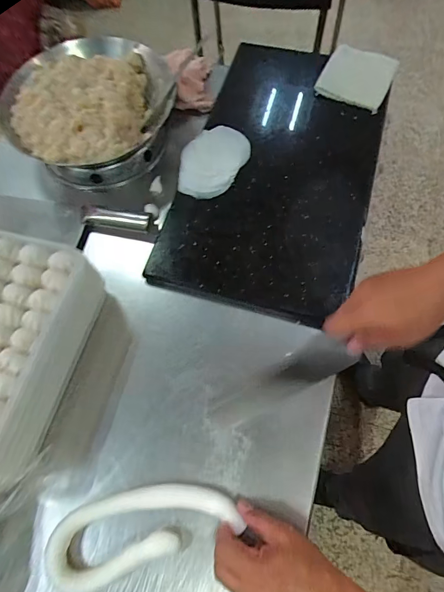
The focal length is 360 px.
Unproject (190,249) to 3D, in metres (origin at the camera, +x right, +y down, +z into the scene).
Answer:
(-0.050, -0.073, 0.572)

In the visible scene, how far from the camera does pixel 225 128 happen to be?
0.660 meters

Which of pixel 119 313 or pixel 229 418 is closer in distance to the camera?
pixel 229 418

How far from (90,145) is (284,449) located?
53.4cm

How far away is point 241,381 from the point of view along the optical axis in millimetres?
505

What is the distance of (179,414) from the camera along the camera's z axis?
0.490 meters

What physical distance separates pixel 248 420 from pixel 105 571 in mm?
232

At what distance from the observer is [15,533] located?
0.491 m

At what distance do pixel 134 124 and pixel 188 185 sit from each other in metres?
0.163

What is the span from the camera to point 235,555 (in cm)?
36.8

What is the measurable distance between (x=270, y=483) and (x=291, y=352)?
17.0 cm

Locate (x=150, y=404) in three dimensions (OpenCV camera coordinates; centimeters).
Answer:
(-9.7, 15.0, 49.7)

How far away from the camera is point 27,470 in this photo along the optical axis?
1.445ft

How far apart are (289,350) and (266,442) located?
12.8 centimetres

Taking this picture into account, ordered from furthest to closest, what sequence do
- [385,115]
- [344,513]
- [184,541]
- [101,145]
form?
[344,513], [385,115], [101,145], [184,541]

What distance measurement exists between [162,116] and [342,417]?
1.103 meters

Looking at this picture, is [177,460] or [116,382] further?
[116,382]

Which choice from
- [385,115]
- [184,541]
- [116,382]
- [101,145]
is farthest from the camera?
[385,115]

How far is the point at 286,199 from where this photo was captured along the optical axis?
600 mm

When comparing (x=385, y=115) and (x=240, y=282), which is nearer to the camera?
(x=240, y=282)

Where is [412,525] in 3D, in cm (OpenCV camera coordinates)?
(26.4, 31.9, 49.9)

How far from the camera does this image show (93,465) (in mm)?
479

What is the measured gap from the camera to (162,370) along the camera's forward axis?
0.521 m
